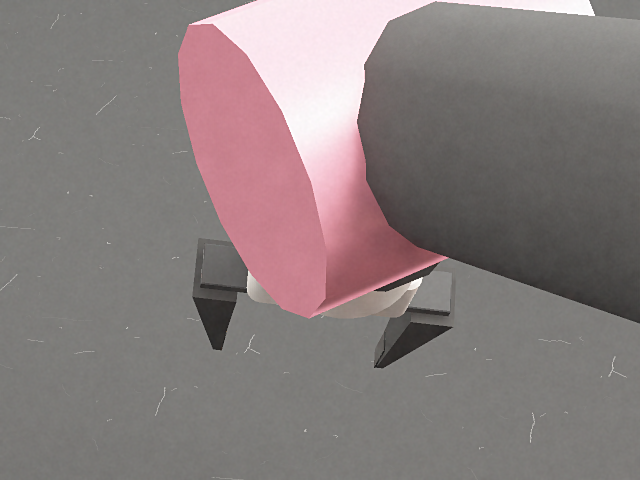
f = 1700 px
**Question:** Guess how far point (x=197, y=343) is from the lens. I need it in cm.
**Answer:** Depth: 106.3 cm.

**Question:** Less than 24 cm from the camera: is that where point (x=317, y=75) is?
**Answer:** No.

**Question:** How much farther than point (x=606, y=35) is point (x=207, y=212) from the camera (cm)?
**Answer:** Point (x=207, y=212) is farther by 71.1 cm.

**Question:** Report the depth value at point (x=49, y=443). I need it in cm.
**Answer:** Its depth is about 100.3 cm.

